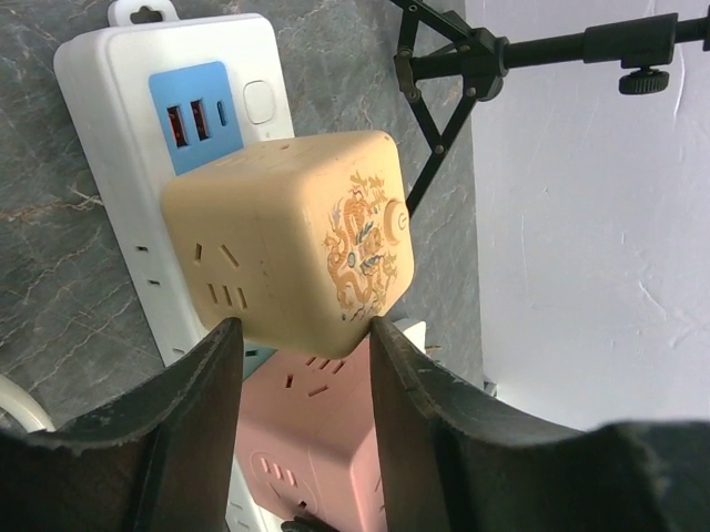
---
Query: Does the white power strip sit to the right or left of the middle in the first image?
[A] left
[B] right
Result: A
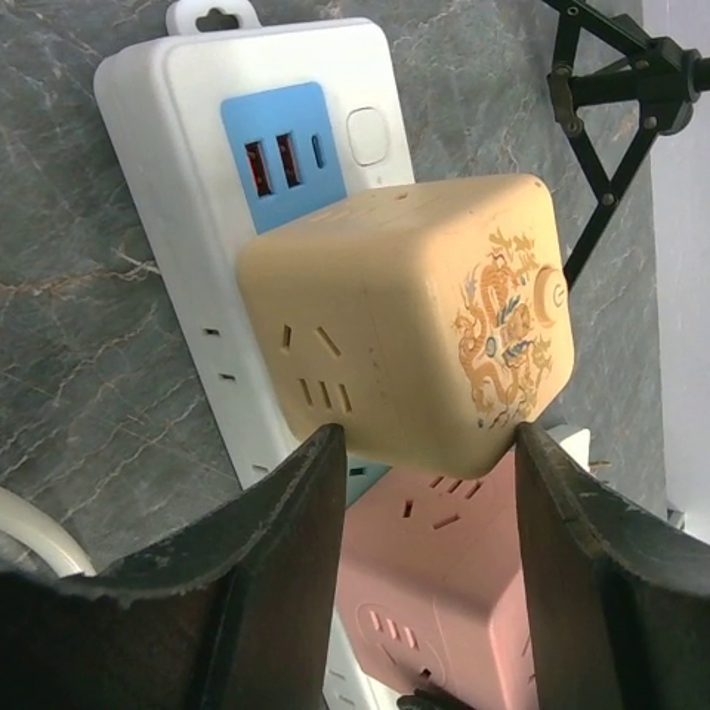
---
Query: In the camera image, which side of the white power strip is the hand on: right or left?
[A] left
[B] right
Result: B
